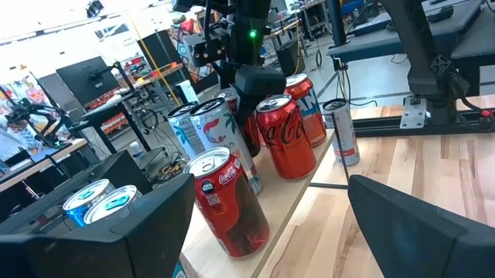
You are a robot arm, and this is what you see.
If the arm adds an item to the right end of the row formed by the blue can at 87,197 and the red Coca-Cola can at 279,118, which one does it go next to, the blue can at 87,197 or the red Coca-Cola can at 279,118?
the red Coca-Cola can

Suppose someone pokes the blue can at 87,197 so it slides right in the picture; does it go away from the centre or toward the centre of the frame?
toward the centre

